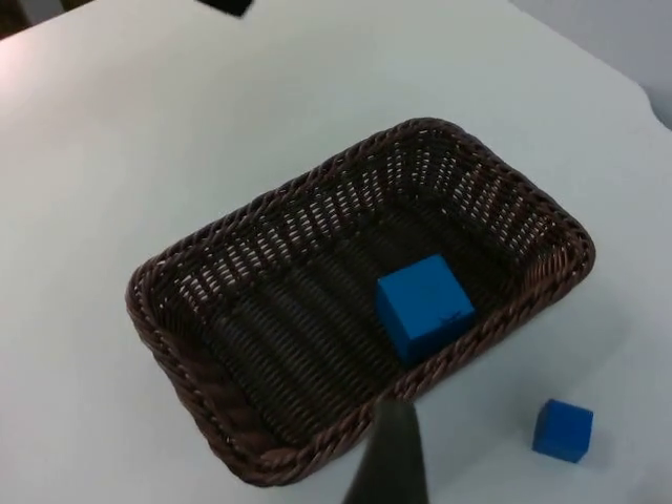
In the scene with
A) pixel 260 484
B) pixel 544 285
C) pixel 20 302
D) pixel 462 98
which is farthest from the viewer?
pixel 462 98

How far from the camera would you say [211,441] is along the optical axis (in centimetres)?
37.4

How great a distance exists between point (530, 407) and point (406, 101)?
32.5 centimetres

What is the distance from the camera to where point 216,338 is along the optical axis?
0.480 metres

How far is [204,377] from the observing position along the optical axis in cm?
41.4

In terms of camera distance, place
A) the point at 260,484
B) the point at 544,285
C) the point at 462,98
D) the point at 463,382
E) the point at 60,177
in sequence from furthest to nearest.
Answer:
1. the point at 462,98
2. the point at 60,177
3. the point at 463,382
4. the point at 544,285
5. the point at 260,484

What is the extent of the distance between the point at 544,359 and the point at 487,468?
0.096 metres

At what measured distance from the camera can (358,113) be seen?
623mm

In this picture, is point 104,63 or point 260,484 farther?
point 104,63

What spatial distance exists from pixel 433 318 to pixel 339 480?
12.5 cm

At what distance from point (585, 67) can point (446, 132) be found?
236 mm

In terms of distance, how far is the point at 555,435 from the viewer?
41.7cm

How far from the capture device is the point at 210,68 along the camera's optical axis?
2.172 feet

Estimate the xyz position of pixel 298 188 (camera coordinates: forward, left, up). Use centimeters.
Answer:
(48.5, 2.7, 6.2)

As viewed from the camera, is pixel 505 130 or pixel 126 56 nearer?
pixel 505 130

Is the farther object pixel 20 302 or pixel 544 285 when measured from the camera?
pixel 20 302

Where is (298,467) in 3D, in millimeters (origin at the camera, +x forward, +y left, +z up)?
(364, 21, -112)

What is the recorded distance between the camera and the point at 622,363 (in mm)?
473

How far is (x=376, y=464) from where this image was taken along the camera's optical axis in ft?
0.302

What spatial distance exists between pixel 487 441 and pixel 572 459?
55mm

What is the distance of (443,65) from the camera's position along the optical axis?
2.169 feet

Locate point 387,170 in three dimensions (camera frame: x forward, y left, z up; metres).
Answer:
(0.528, -0.044, 0.082)

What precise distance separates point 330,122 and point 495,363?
0.284 meters
